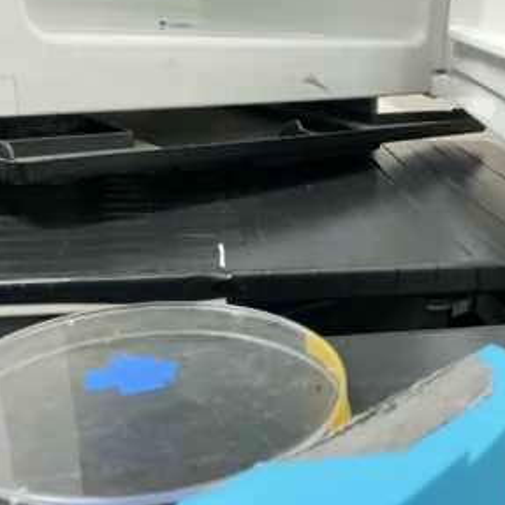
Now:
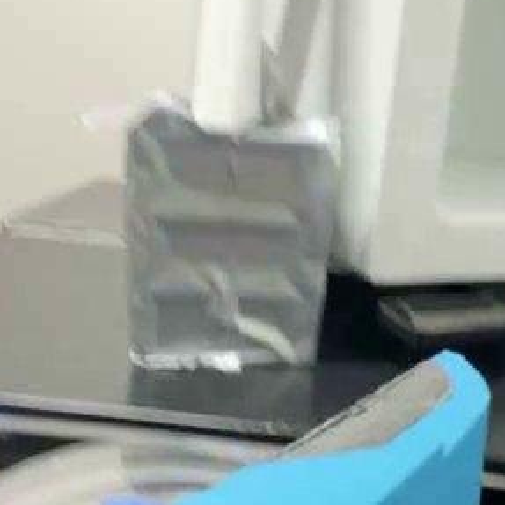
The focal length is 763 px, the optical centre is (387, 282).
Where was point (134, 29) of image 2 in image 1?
out of view
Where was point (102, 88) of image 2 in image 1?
out of view
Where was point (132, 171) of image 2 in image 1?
out of view
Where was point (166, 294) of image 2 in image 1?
out of view
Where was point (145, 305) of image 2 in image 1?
out of view
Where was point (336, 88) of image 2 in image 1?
out of view
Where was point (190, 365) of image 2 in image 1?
out of view
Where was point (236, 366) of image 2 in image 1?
out of view
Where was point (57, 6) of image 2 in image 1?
out of view
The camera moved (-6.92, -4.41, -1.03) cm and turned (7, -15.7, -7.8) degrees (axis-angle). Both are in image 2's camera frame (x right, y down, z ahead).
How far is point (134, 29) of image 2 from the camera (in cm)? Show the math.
In image 1: out of view, so can't triangulate
Estimated depth: about 103.9 cm
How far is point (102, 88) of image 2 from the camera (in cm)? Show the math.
In image 1: out of view, so can't triangulate
Estimated depth: about 106.2 cm
